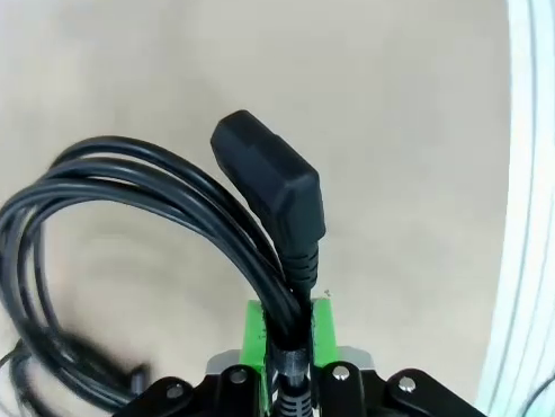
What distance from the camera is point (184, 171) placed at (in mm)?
127

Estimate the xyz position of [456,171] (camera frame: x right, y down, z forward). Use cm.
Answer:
(10.3, -2.2, 22.0)

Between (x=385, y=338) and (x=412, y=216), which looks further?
(x=385, y=338)

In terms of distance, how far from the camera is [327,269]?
24.3 centimetres

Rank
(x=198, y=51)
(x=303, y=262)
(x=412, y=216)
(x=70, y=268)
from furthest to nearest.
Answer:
(x=70, y=268) > (x=412, y=216) > (x=198, y=51) > (x=303, y=262)

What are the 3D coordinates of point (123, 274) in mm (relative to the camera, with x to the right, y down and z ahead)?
(-102, 42, 253)

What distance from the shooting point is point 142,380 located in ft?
0.904

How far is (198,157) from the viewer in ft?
0.745

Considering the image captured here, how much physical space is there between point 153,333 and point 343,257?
14.0cm

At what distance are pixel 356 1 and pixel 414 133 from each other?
0.079 meters

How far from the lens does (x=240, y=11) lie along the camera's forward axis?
20.1 centimetres

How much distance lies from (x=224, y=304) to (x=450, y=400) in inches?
7.23

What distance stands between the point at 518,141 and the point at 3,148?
43.9 centimetres

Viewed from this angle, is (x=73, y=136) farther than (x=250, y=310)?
Yes

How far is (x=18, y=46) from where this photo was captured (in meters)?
0.210

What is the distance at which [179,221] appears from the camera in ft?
0.416

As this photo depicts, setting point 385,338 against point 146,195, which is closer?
point 146,195

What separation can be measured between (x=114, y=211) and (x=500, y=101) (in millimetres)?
240

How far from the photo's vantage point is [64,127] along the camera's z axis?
22.6 cm

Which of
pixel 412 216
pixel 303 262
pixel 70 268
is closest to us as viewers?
pixel 303 262

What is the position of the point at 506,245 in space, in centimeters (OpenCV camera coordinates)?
(24.0, 3.7, 38.3)

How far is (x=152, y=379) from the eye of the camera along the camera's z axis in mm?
280

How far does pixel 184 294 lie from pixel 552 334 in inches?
17.41
